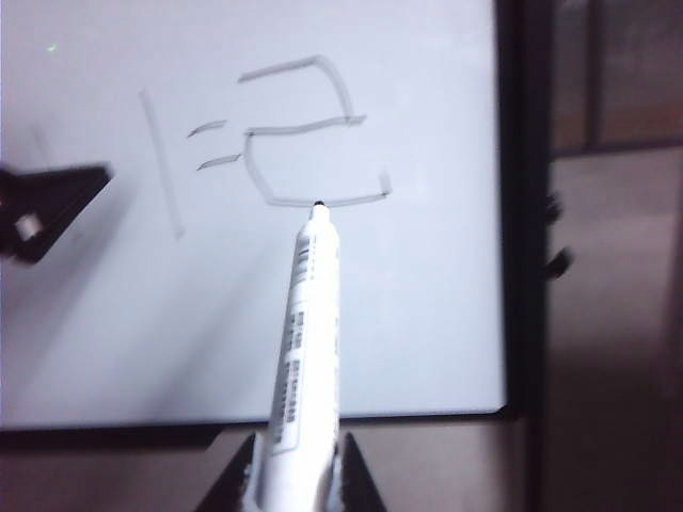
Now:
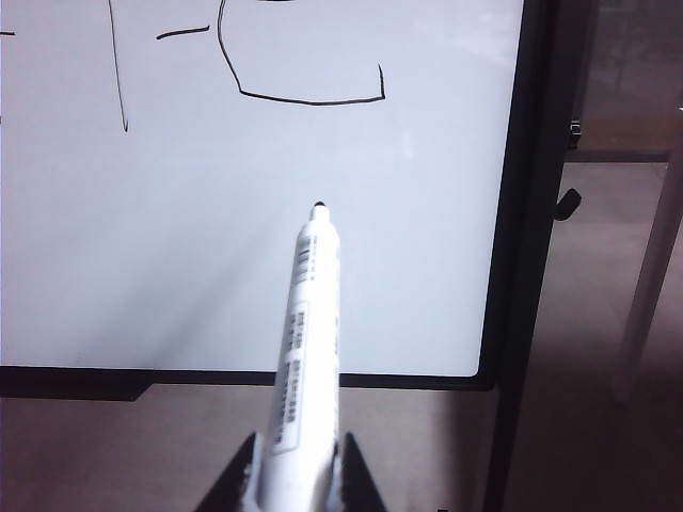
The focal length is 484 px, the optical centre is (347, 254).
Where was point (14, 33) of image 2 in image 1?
hidden
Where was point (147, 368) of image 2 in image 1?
[208, 422]
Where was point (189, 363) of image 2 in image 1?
[243, 416]
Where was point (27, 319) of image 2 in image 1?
[106, 389]
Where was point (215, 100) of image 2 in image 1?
[248, 209]
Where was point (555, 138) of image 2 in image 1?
[535, 218]
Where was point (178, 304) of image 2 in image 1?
[231, 369]
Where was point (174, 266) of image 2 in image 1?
[225, 338]
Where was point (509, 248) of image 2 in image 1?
[509, 305]
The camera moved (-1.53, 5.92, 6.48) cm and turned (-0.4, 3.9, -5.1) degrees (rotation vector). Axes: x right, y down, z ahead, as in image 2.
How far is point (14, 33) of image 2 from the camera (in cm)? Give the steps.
In image 1: hidden, so can't triangulate
Estimated depth ~ 33.3 cm
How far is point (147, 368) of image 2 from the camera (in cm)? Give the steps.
In image 1: (208, 422)
Lens distortion: small
Corrected for the turn = (208, 422) rotated by (0.4, -3.9, 5.1) degrees = (157, 407)
Parallax in y = 407 - 368 = 39 px
Pixels from centre = 407 - 254 = 153 px
Depth = (focal length * move down - pixels from centre * move ahead) / parallax = (484 * 5.92 - 153 * 6.48) / 39 = (2865.28 - 991.44) / 39 = 1873.84 / 39 = 48.0 cm
